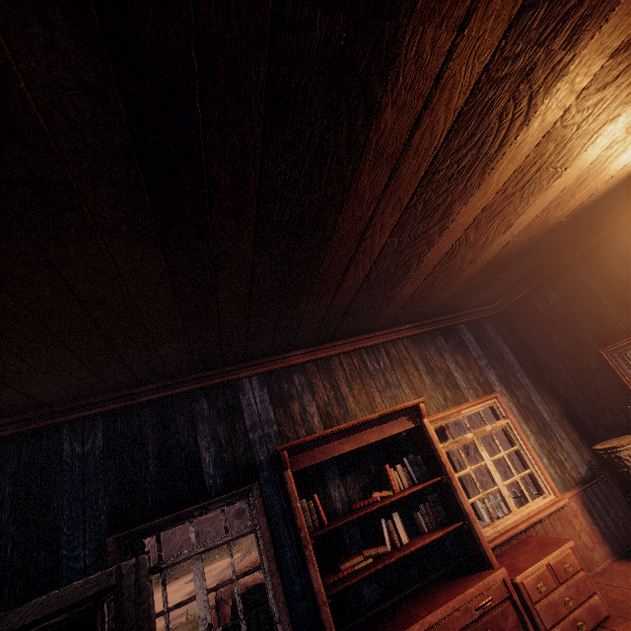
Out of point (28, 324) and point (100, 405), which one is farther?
point (100, 405)

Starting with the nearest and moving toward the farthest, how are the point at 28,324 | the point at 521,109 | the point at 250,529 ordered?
the point at 521,109 < the point at 28,324 < the point at 250,529

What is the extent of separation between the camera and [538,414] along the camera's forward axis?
5.20m

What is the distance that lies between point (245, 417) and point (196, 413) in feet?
2.02

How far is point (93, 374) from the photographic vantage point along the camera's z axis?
3.34 metres

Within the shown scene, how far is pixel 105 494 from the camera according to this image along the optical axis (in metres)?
3.46

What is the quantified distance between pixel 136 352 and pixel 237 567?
982 cm

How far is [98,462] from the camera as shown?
11.8 feet

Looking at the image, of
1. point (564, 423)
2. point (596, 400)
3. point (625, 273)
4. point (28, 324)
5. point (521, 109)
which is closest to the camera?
point (521, 109)

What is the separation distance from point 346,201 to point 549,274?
4.45 metres

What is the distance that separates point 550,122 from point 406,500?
4.26 m

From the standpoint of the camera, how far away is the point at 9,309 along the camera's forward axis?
2193 millimetres

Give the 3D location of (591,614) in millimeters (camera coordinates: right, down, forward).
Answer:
(2873, 3119, 3289)

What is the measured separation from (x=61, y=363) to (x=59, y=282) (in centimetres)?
125

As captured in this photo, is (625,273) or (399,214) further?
(625,273)

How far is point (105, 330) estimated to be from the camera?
109 inches

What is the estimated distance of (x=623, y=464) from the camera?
13.5 ft

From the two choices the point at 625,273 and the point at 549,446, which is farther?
the point at 549,446

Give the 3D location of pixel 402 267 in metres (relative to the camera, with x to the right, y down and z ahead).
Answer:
(1.00, -0.55, 3.60)

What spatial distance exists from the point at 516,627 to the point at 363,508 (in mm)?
1749

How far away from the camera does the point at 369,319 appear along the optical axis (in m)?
4.65

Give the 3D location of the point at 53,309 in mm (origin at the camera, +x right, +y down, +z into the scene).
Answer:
(-1938, -47, 2336)

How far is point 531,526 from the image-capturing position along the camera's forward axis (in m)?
4.22
